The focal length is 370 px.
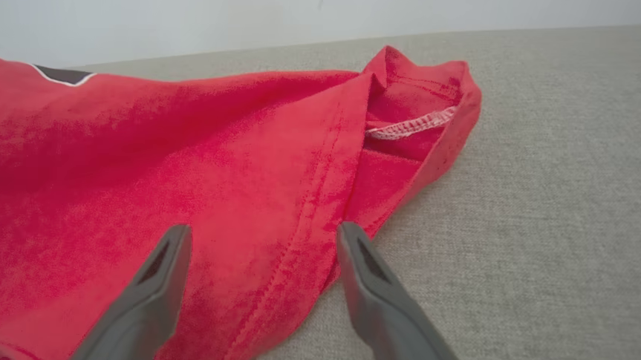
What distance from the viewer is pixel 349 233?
0.343 feet

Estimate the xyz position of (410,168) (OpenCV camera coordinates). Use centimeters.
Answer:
(4.0, -0.5, 17.0)

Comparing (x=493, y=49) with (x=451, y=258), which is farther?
(x=493, y=49)

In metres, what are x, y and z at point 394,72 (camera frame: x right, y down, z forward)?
(0.042, -0.062, 0.227)

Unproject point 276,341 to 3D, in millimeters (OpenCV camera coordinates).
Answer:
(-15, 58, 124)

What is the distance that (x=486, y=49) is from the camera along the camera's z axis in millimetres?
299

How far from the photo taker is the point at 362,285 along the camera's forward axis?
0.280 ft

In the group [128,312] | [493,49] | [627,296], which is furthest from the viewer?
[493,49]

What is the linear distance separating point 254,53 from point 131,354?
13.43 inches

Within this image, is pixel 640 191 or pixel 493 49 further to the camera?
pixel 493 49

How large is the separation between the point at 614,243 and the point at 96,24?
66.0 centimetres

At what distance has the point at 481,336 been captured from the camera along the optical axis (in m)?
0.12

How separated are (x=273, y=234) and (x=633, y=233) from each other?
137mm

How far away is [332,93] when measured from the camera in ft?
0.68

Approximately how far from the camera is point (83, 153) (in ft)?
0.51

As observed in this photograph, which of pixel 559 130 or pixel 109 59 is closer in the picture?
pixel 559 130

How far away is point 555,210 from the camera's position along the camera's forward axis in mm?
158

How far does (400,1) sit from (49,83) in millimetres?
443

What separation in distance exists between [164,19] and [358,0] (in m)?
0.28

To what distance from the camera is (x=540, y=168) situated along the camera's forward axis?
17.8 cm

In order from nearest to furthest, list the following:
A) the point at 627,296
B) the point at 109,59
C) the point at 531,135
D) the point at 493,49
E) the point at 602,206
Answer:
1. the point at 627,296
2. the point at 602,206
3. the point at 531,135
4. the point at 493,49
5. the point at 109,59

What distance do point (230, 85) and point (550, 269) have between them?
0.16 metres

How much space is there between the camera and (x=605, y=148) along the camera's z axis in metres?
0.19
